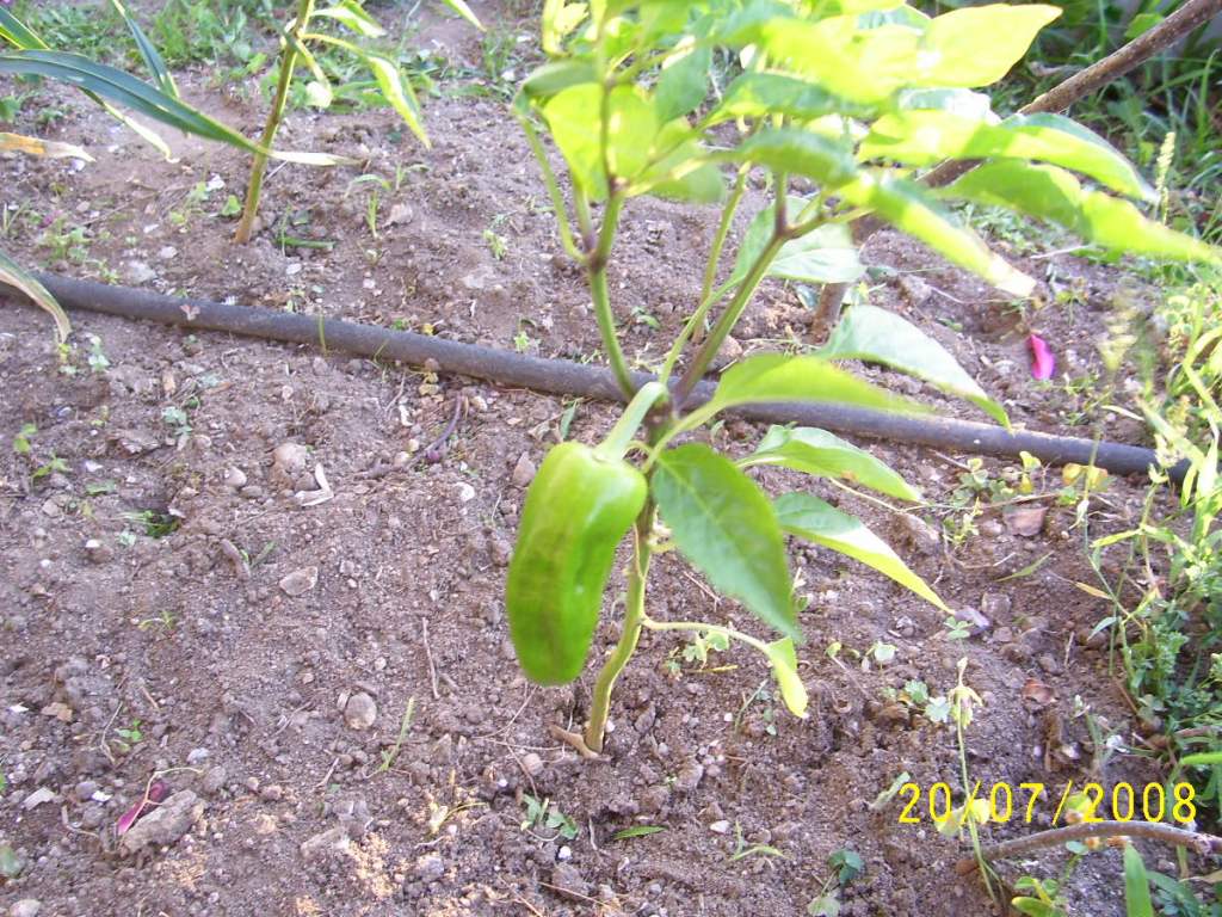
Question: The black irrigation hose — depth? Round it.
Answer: Approximately 90 cm.

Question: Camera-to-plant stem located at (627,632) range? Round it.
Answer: Approximately 64 cm.

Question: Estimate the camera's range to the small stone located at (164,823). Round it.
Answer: Approximately 70 cm.

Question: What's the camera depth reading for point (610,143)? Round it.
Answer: Approximately 50 cm.

